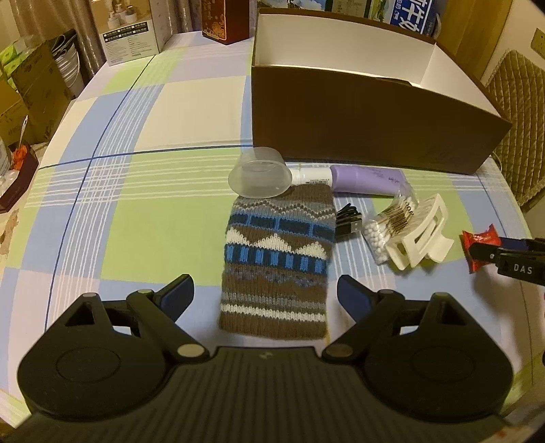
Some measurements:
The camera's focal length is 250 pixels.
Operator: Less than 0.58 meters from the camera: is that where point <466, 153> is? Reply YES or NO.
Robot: YES
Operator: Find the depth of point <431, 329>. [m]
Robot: It's 0.060 meters away.
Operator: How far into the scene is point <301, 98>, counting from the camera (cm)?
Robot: The depth is 21.7 centimeters.
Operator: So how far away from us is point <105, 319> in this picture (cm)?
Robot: That's 6.8 centimeters.
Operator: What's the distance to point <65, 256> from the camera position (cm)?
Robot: Depth: 22.0 centimeters.
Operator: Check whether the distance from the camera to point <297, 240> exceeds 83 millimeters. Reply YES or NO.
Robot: YES
